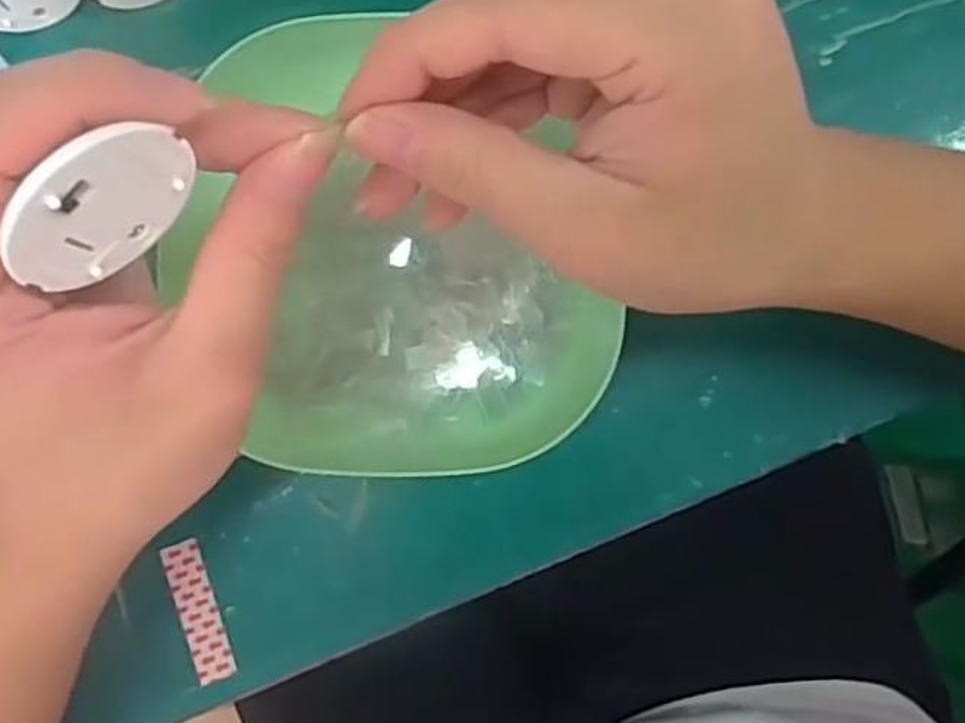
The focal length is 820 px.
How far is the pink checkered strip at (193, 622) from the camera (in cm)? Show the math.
Endpoints: (177, 542), (220, 683)
True span ≈ 4.8 cm
Span in pixels = √((220 - 177)² + (683 - 542)²) = 147 px
Depth = focal length × true span / span in pixels = 820 × 4.8 / 147 = 26.8 cm
